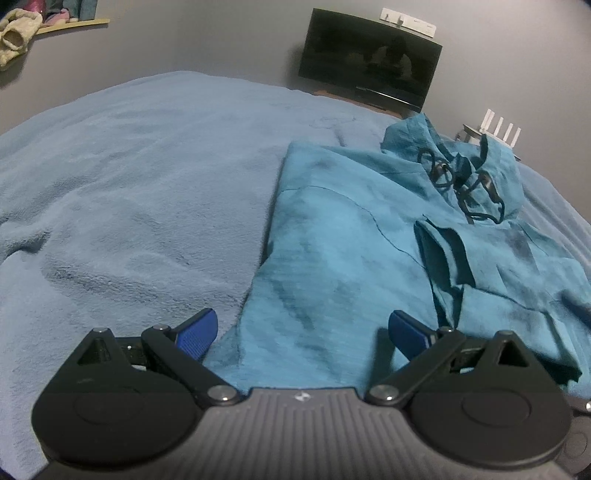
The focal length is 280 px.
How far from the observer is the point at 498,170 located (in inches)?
15.71

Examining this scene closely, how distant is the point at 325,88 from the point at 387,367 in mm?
1950

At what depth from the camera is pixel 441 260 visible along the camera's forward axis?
0.754 ft

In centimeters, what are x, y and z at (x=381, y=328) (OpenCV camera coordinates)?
(5.9, 5.4, 18.8)

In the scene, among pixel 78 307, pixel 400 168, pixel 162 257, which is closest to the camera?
pixel 78 307

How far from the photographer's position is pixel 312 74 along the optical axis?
1517 millimetres

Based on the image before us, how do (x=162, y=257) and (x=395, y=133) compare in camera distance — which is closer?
(x=162, y=257)

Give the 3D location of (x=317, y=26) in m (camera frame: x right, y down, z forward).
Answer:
(0.108, -1.428, 1.280)

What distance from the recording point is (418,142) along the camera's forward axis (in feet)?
1.461

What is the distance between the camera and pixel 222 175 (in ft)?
1.000

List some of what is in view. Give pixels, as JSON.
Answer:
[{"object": "teal hoodie", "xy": [332, 259]}]

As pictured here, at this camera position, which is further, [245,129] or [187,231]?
[245,129]

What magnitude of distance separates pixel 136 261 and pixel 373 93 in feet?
5.879

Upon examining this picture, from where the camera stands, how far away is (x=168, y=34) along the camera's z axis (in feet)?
4.895

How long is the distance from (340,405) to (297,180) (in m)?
0.263

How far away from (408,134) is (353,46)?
1370 mm

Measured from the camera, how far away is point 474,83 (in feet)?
4.421

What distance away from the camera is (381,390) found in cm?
6.5
